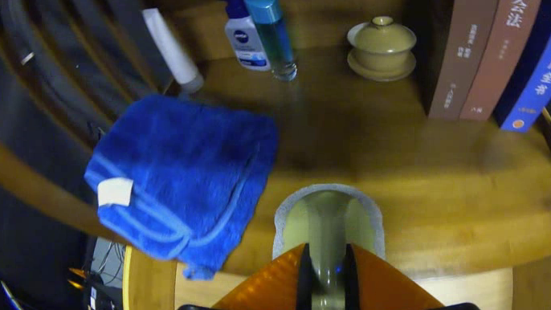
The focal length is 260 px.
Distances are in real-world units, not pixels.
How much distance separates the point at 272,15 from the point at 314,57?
129mm

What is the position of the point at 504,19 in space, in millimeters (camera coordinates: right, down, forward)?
(169, -122, 117)

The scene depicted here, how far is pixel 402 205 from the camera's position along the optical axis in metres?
0.21

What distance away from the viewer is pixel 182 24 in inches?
13.92

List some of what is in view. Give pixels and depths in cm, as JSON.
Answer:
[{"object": "blue towel", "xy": [180, 173], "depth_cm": 22.3}]

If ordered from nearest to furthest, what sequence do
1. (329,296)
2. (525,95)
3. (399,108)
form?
(329,296)
(525,95)
(399,108)

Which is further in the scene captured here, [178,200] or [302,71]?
[302,71]

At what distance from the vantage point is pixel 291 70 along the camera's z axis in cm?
33.2

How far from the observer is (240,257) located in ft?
0.74

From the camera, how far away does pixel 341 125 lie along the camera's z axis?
27.8 cm

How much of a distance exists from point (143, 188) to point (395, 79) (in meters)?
0.31

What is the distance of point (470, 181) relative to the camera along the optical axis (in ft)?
0.65

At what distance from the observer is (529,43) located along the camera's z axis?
0.12m

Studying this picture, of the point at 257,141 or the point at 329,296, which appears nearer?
the point at 329,296

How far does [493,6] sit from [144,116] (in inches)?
13.51

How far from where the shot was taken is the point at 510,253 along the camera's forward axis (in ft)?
0.48

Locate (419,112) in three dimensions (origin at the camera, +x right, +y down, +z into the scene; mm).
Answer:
(159, -54, 259)

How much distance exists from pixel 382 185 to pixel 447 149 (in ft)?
0.27
